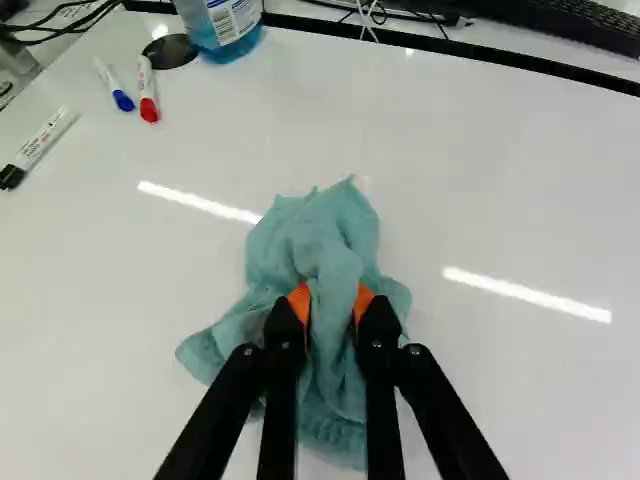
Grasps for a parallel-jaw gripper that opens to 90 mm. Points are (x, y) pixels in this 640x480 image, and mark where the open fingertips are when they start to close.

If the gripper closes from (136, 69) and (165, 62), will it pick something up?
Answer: No

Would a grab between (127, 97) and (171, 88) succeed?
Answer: No

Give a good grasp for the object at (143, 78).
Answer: [[135, 93], [162, 86]]

